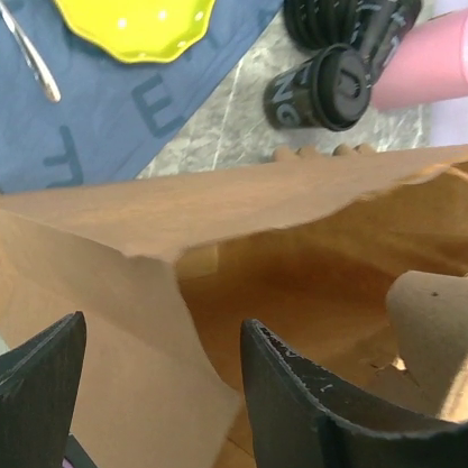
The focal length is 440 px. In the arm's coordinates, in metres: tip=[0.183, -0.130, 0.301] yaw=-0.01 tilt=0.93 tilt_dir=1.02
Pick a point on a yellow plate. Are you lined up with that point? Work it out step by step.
Yellow plate: at (137, 30)
Where the gripper would land if it went straight down: (161, 324)
Gap right in the picture ~ 0.140 m, ignoring height (the point only appears left of the landing spot because of the viewpoint)
Gap up in the picture ~ 0.216 m
Picture right, in the arm's axes = (cos(yaw), sin(yaw)) = (cos(-0.01), sin(-0.01)) = (1.000, -0.010)
Picture up, in the arm's axes = (-sin(yaw), cos(yaw)) = (0.010, 1.000)
Move = gap right * picture right + gap up * picture up = 0.140 * (1.000, -0.010) + 0.216 * (0.010, 1.000) = (0.142, 0.215) m
Target = tip + move = (0.183, -0.130) + (0.142, 0.215) = (0.325, 0.085) m
Distance to move = sqrt(0.142**2 + 0.215**2) = 0.258 m
Lined up (within 0.02 m)? 0.258 >= 0.02, so no
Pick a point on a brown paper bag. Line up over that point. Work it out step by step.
Brown paper bag: at (294, 244)
Where the gripper would land if it went straight down: (161, 324)
Gap right in the picture ~ 0.242 m
Gap up in the picture ~ 0.012 m
Picture right, in the arm's axes = (cos(yaw), sin(yaw)) = (cos(-0.01), sin(-0.01)) = (1.000, -0.010)
Picture up, in the arm's axes = (-sin(yaw), cos(yaw)) = (0.010, 1.000)
Move = gap right * picture right + gap up * picture up = 0.242 * (1.000, -0.010) + 0.012 * (0.010, 1.000) = (0.242, 0.010) m
Target = tip + move = (0.183, -0.130) + (0.242, 0.010) = (0.425, -0.120) m
Distance to move = sqrt(0.242**2 + 0.010**2) = 0.242 m
Lined up before moving (within 0.02 m)? 0.242 >= 0.02, so no
